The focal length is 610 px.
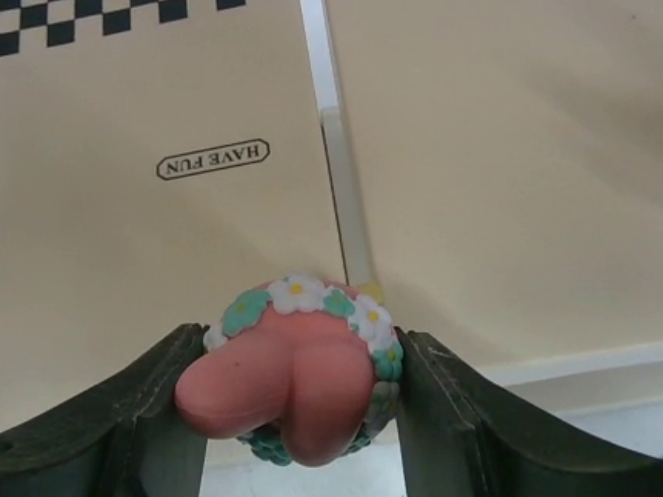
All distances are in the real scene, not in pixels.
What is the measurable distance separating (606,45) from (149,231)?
0.585 feet

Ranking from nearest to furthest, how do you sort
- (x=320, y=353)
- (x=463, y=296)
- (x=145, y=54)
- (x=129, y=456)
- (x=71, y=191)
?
(x=129, y=456), (x=320, y=353), (x=463, y=296), (x=71, y=191), (x=145, y=54)

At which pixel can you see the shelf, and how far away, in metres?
(49, 300), 0.198 metres

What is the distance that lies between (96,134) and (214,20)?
0.066 m

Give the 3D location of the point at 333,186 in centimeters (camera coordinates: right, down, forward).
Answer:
(0.0, -2.1, 20.9)

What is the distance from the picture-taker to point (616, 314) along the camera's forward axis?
18.2cm

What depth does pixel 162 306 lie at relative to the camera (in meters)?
0.194

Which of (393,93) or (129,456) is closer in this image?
(129,456)

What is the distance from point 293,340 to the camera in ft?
0.383

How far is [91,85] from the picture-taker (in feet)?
0.761

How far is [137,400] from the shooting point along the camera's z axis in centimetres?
8.9

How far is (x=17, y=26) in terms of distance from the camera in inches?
9.71

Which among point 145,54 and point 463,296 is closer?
point 463,296

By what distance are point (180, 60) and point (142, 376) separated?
0.165 metres

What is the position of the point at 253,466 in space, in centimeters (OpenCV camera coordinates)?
(-5.1, 14.1, 39.1)

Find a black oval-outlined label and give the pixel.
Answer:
(213, 159)

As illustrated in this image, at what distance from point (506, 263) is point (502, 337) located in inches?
0.94

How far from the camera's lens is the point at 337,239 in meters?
0.198

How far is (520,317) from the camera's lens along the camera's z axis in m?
0.183
